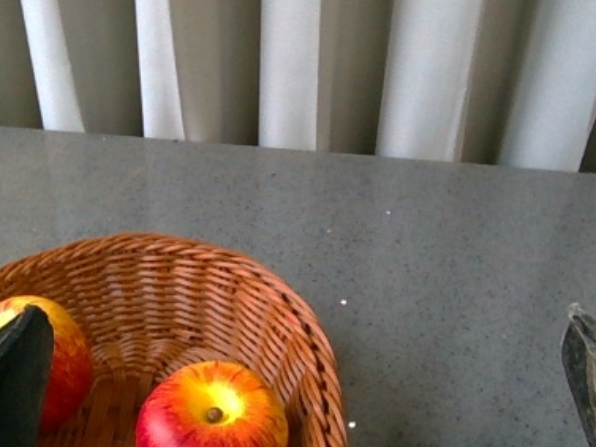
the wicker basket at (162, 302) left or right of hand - left
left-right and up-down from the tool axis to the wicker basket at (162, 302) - left 6.3 cm, down 20.1 cm
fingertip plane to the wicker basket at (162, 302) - 25.1 cm
